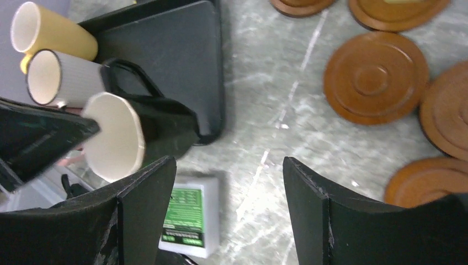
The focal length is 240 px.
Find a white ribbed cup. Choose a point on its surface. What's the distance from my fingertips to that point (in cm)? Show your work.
Where the fingertips would meet: pixel (229, 161), depth ≈ 14.9 cm
White ribbed cup: pixel (64, 80), depth ≈ 36.2 cm
Forward = object depth - fingertip depth = 36.2 - 14.9 = 21.3 cm
Right of the fingertips ≈ -26.0 cm
Down from the fingertips ≈ -9.7 cm
Distance = sqrt(forward^2 + right^2 + down^2) = sqrt(21.3^2 + (-26.0)^2 + (-9.7)^2) = 35.0 cm
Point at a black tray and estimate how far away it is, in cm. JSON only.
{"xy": [161, 33], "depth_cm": 40.4}
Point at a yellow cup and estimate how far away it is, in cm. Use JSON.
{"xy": [41, 30], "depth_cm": 36.4}
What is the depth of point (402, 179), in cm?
26.7
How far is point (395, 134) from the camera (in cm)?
27.8
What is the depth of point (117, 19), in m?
0.42
